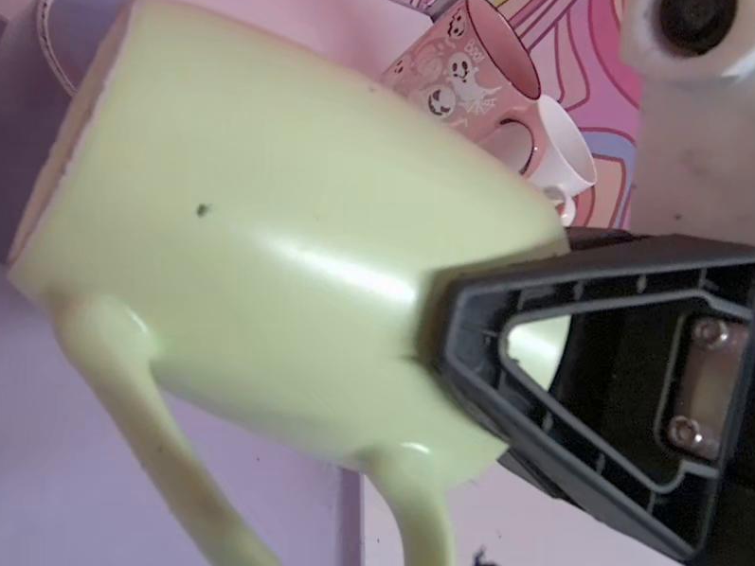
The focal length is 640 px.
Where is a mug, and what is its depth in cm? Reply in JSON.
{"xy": [252, 218], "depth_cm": 10.6}
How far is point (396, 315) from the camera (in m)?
0.116
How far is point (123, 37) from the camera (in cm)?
10.8
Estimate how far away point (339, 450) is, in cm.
12.6
